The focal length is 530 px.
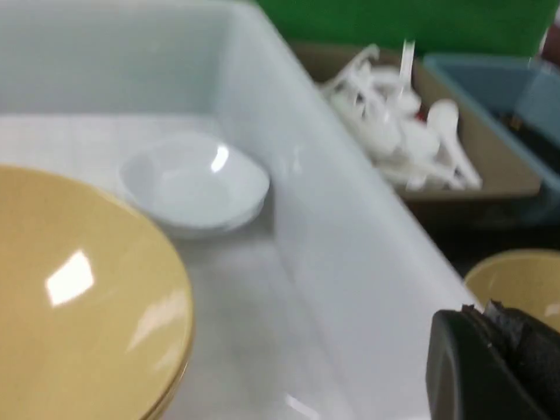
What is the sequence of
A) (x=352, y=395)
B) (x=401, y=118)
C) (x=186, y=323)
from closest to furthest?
(x=186, y=323) → (x=352, y=395) → (x=401, y=118)

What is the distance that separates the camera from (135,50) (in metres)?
0.57

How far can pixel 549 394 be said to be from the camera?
8.8cm

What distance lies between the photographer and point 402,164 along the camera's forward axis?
23.14 inches

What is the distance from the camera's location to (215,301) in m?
0.45

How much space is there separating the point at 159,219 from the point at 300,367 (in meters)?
0.17

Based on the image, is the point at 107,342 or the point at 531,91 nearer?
the point at 107,342

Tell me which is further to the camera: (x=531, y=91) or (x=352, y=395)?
(x=531, y=91)

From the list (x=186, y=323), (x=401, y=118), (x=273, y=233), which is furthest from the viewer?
(x=401, y=118)

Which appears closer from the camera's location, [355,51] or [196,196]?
[196,196]

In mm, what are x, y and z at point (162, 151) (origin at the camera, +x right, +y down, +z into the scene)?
(-118, -58, 531)

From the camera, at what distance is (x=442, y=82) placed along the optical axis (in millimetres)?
672

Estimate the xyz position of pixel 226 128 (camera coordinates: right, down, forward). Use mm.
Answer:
(-60, -92, 597)

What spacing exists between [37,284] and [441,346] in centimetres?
30.5

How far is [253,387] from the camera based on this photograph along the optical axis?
15.66 inches

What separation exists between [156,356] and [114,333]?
5.3 centimetres

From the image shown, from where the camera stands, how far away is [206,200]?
1.656ft

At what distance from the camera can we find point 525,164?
55.1 cm

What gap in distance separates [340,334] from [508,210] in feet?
0.94

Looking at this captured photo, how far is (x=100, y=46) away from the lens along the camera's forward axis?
0.56 meters

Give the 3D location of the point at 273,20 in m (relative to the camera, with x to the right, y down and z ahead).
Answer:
(-0.008, -0.236, 0.659)

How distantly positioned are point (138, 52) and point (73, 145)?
122mm

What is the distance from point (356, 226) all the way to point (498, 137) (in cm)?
29.7
